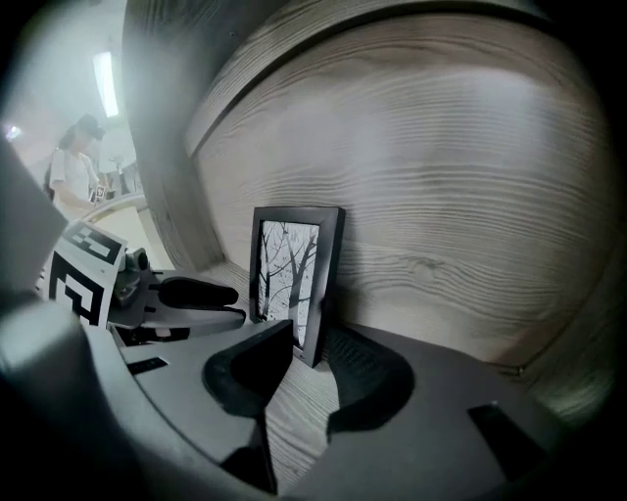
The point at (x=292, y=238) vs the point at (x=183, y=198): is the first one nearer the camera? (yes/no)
Yes

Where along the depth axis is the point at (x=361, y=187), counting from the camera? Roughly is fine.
Maybe 102 mm.

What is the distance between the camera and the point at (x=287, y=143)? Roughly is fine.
It's about 119 mm away.

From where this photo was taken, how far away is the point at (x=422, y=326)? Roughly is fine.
115 mm from the camera.

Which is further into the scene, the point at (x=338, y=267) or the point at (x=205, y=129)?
The point at (x=205, y=129).

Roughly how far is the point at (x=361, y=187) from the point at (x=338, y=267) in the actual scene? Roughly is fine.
I'd say 79 mm.

